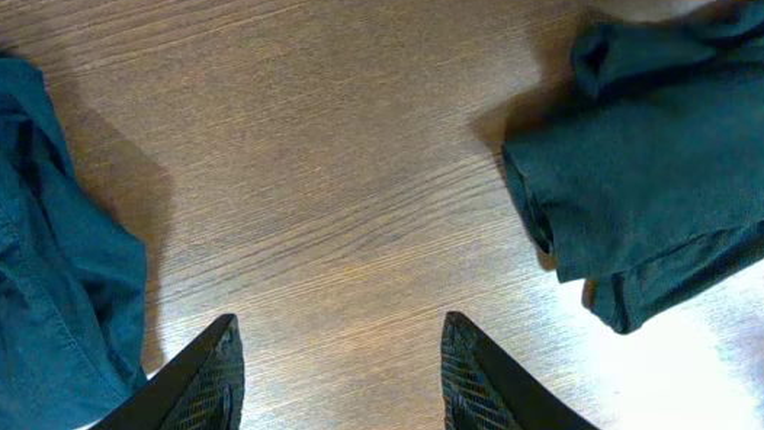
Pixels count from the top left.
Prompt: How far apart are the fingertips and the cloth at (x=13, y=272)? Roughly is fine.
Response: roughly 26 centimeters

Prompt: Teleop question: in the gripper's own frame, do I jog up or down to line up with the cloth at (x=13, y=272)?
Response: down

